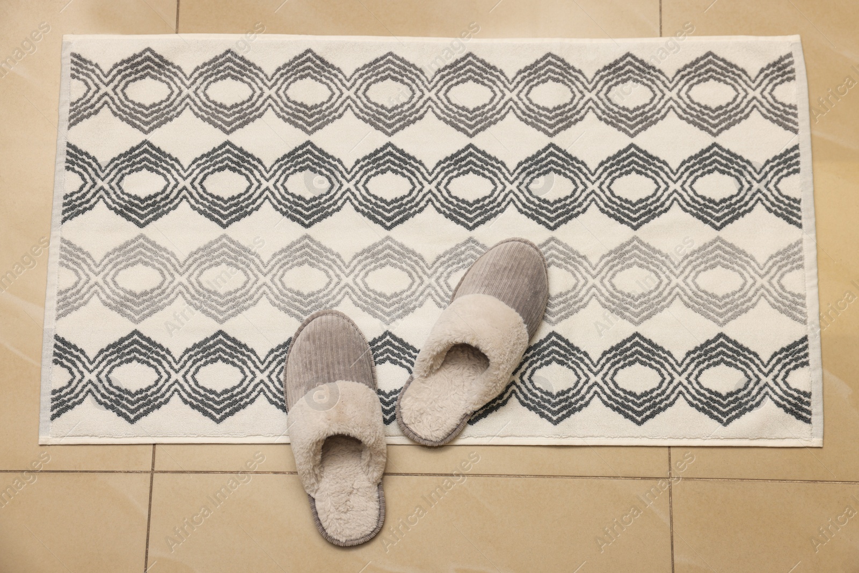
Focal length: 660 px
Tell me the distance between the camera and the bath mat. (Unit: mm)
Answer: Roughly 773 millimetres from the viewpoint.
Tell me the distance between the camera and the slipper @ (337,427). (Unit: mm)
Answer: Roughly 696 millimetres from the viewpoint.
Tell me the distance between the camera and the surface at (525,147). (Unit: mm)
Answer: Roughly 781 millimetres from the viewpoint.
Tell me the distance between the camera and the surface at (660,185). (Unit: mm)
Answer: Roughly 775 millimetres from the viewpoint.
